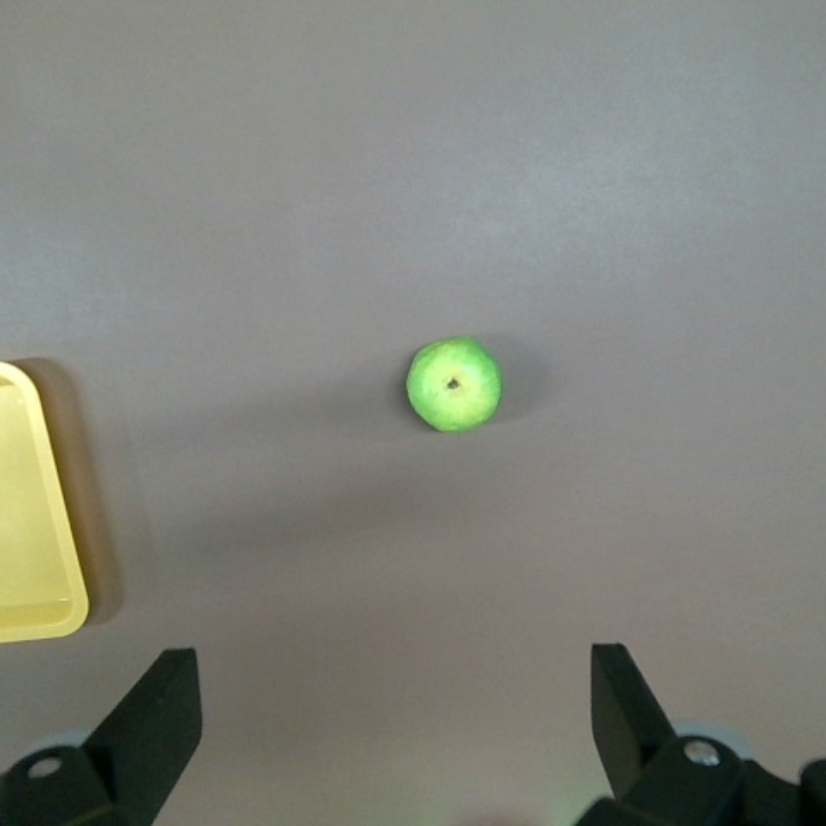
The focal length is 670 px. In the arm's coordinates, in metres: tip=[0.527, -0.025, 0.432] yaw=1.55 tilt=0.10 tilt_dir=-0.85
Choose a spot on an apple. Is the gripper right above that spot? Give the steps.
Apple: pixel (453, 382)
Where the gripper would land: (455, 406)
Offset right in the image ≈ 0.000 m
Offset up in the image ≈ 0.018 m
Image right, in the arm's axes = (cos(yaw), sin(yaw)) = (cos(1.55), sin(1.55)) = (0.021, 1.000)
Image up, in the arm's axes = (-sin(yaw), cos(yaw)) = (-1.000, 0.021)
Move = offset right × image right + offset up × image up = 0.000 × (0.021, 1.000) + 0.018 × (-1.000, 0.021) = (-0.018, 0.000) m
Goal = tip + move = (0.527, -0.025) + (-0.018, 0.000) = (0.509, -0.025) m
Length of the move = √((-0.018)² + 0.000²) = 0.018 m
Lined up (within 0.02 m)? 0.018 < 0.02, so yes
